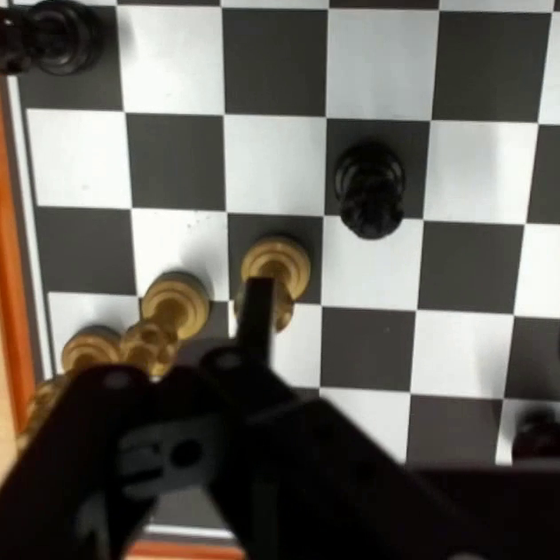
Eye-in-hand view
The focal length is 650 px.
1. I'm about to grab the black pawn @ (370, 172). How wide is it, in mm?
approx. 26 millimeters
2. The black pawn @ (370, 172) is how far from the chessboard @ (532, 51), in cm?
approx. 7.4 centimeters
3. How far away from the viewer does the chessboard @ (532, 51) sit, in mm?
approx. 237 millimeters
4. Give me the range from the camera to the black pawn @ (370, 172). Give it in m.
approx. 0.233 meters
